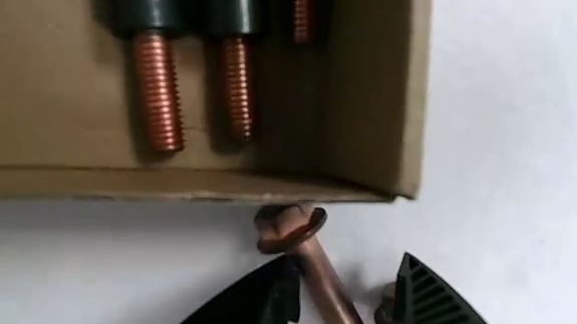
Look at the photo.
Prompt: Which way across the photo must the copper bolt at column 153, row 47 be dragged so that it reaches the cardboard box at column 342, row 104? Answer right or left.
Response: Right

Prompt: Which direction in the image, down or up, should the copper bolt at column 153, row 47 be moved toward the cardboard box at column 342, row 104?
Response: Down

